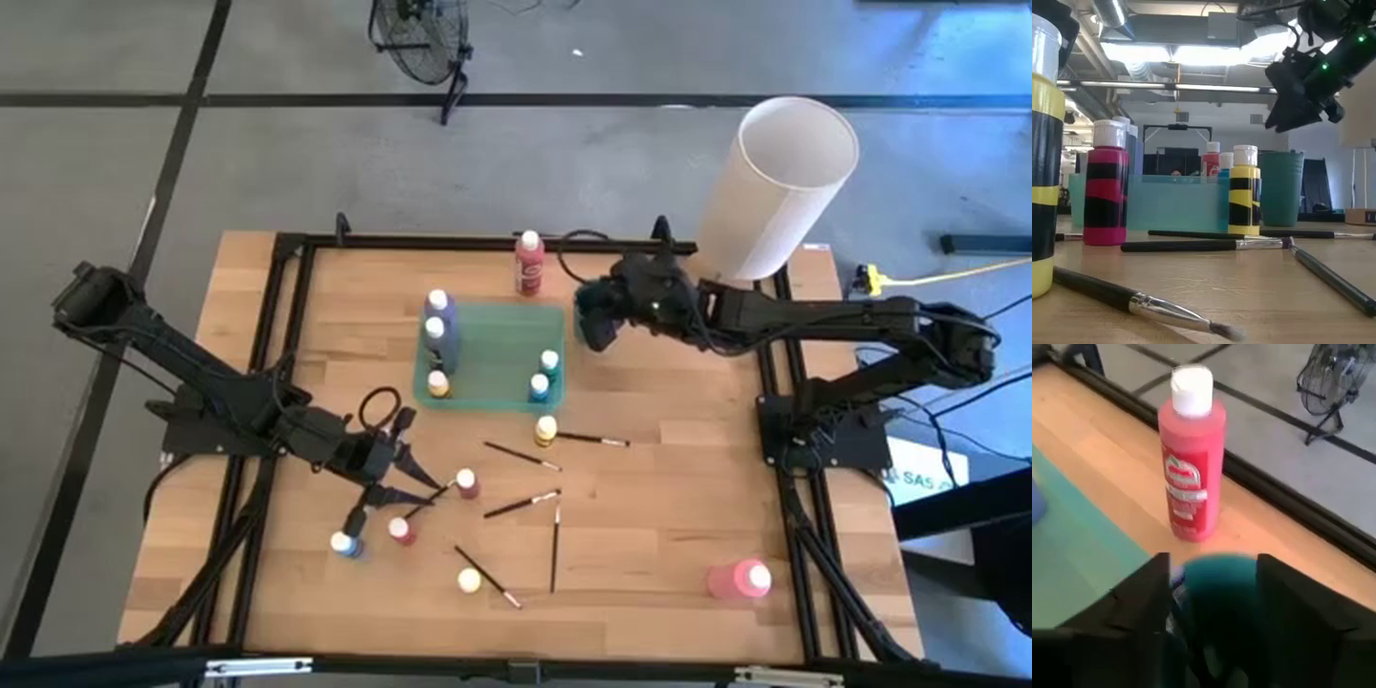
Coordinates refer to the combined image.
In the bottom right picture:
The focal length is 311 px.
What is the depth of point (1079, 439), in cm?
41.4
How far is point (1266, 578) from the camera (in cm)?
9.5
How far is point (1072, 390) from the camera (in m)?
0.484
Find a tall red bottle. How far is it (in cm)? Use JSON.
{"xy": [1193, 458], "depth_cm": 22.4}
